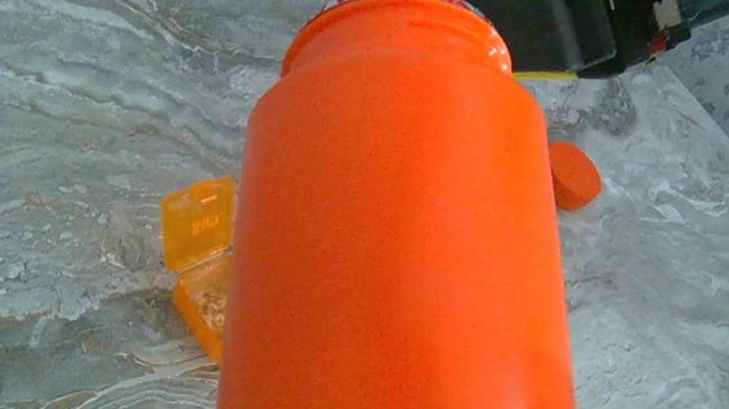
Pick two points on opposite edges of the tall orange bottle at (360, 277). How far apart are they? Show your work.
Physical size ≈ 4.7 cm
Edges: (233, 277), (563, 277)
Size in pixels = 563 − 233 = 330 px
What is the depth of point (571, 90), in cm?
46.0
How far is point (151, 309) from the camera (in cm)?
20.7
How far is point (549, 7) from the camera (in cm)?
16.0
